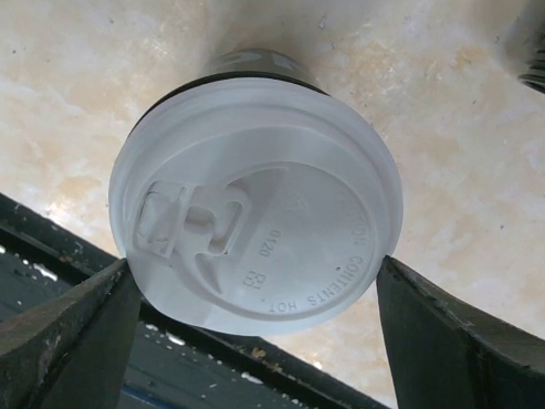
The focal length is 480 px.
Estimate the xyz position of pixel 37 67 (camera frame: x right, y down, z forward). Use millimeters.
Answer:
(-114, -66, 229)

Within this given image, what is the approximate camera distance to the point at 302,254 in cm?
14.6

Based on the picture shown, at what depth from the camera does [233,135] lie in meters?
0.122

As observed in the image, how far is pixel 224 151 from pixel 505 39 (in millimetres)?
171

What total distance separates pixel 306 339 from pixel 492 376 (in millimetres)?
256

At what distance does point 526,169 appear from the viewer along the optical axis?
25.9cm

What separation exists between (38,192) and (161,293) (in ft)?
0.506

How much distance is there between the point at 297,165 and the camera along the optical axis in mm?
129

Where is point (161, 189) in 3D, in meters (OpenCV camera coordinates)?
(-0.030, -0.004, 0.128)

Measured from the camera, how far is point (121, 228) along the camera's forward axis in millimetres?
141

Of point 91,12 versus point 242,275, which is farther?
point 91,12

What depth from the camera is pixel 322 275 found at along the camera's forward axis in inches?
5.89

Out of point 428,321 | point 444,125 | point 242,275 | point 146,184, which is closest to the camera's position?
point 428,321

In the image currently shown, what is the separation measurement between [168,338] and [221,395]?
65 mm

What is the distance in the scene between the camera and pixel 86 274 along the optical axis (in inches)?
11.72

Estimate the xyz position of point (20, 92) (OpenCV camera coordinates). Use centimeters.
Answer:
(-12.5, -5.6, 23.5)

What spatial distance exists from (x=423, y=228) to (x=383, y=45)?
0.358ft

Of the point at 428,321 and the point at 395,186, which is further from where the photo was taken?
the point at 395,186

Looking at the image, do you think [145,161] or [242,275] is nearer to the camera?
[145,161]

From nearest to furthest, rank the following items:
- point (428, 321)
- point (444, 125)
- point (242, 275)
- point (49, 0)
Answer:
1. point (428, 321)
2. point (242, 275)
3. point (49, 0)
4. point (444, 125)

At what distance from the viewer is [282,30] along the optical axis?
22.1cm

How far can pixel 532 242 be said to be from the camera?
28.4cm

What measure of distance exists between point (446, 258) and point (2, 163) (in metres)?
0.258
